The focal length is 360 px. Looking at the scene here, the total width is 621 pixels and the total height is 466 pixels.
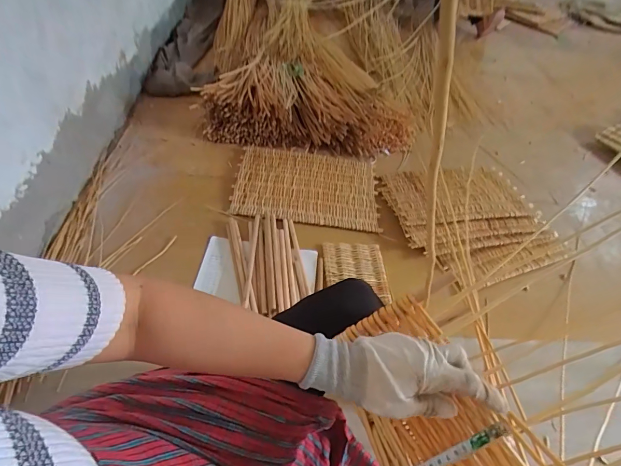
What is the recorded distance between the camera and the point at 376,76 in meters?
1.89

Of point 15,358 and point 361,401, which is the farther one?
point 361,401

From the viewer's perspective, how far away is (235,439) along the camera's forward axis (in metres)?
0.44

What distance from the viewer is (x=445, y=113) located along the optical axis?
64.84 inches

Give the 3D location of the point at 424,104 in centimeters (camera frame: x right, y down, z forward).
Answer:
(54.6, -61.8, 170.5)

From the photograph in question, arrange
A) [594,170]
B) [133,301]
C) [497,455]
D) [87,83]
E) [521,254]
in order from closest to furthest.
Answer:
[133,301]
[497,455]
[87,83]
[521,254]
[594,170]

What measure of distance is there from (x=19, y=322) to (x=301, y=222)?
97.9 centimetres

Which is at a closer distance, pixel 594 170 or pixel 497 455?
pixel 497 455

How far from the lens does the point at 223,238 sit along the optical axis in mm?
1123

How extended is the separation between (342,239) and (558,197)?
2.901 feet

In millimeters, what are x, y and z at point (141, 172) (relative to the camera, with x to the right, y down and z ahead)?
(-596, -214, 1249)

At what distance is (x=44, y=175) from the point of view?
936 mm

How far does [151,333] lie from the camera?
33.1 centimetres

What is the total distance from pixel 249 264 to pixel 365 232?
0.40m

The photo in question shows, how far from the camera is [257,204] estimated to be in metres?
1.22

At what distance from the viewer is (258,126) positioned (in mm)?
1365

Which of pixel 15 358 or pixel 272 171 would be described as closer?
pixel 15 358

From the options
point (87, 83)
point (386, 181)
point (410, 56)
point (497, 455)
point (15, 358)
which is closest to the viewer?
point (15, 358)

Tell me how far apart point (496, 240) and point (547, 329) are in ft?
1.00

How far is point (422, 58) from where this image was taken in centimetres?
202.7

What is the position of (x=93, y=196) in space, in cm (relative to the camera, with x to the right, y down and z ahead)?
(-68.4, -11.4, 111.9)

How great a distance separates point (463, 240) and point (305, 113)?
2.419ft

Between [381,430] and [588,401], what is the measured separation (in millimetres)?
774
